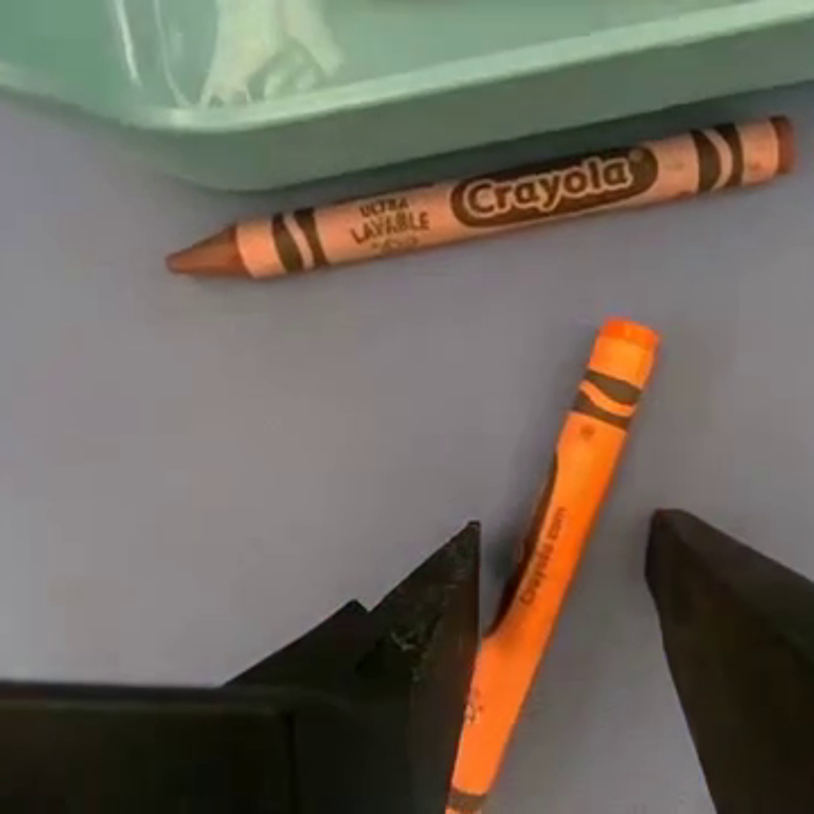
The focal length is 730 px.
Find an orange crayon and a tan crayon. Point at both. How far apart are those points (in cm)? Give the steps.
Orange crayon: pixel (616, 385), depth ≈ 9.7 cm
Tan crayon: pixel (482, 200), depth ≈ 10.0 cm
Offset in the image plane ≈ 3.1 cm
Depth offset = 10.0 − 9.7 = 0.3 cm
Distance = √(offset in the image plane² + depth offset²) = √(3.1² + 0.3²) = 3.1 cm
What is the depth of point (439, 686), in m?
0.07
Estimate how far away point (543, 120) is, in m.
0.09
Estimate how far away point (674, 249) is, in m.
0.10
